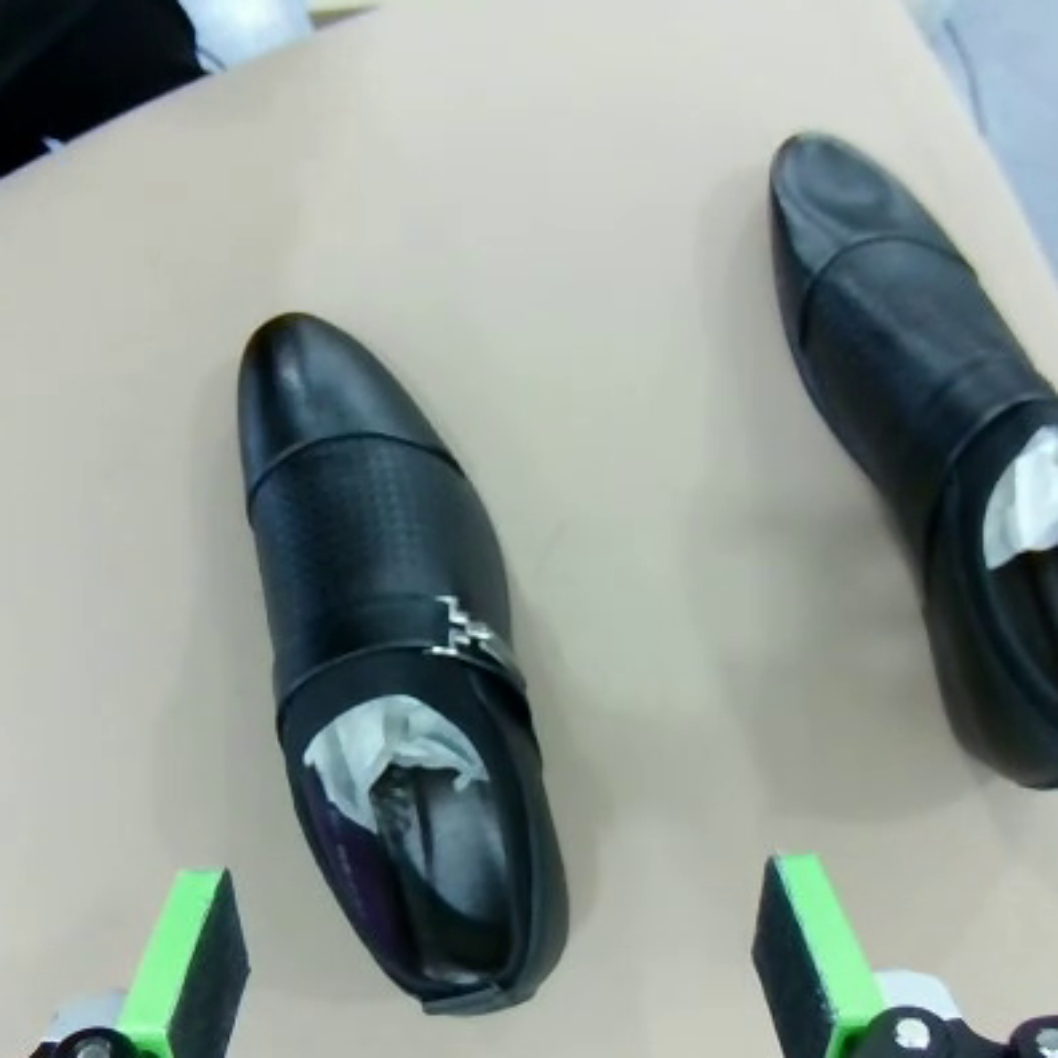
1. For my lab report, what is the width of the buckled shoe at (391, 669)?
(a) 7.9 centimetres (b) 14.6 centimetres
(a) 7.9 centimetres
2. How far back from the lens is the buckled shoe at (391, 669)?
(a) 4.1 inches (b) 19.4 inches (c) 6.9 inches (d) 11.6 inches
(d) 11.6 inches
